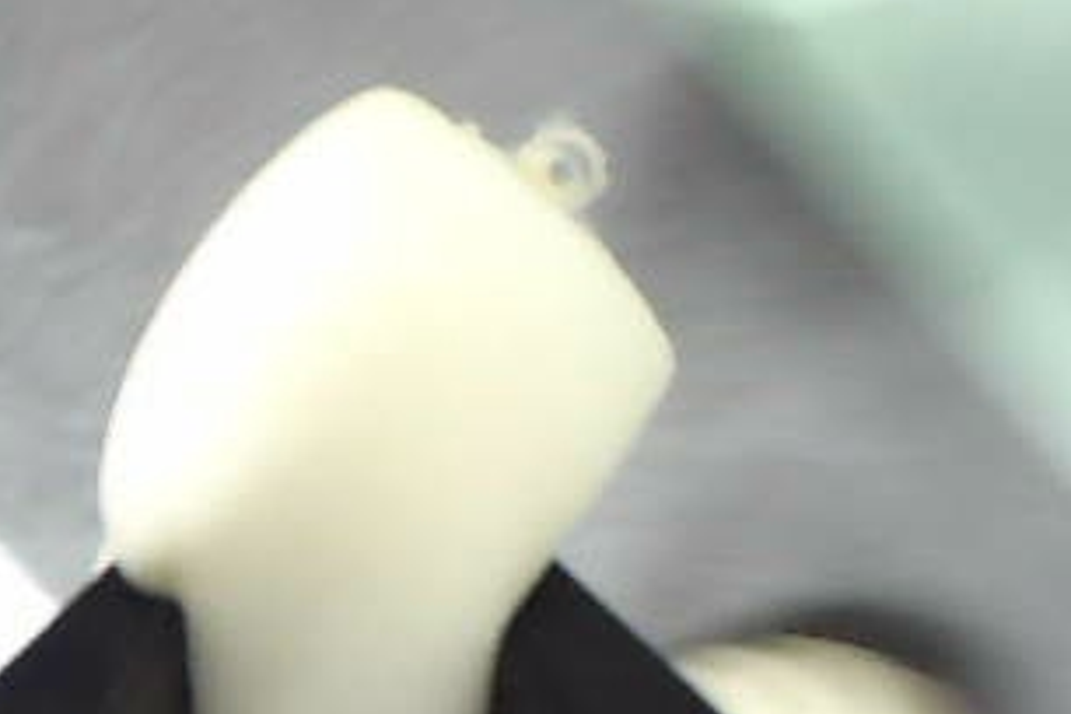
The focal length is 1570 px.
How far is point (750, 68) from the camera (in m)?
0.217
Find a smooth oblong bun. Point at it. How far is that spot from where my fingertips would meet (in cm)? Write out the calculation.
Where the fingertips would meet: pixel (334, 559), depth ≈ 12.3 cm
Smooth oblong bun: pixel (400, 362), depth ≈ 10.2 cm
Ahead = object depth - fingertip depth = 10.2 - 12.3 = -2.1 cm
Right of the fingertips ≈ 0.4 cm
Down from the fingertips ≈ -1.8 cm
Distance = √(ahead² + right² + down²) = √((-2.1)² + 0.4² + (-1.8)²) = 2.8 cm
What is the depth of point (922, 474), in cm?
22.8
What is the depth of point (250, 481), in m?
0.103
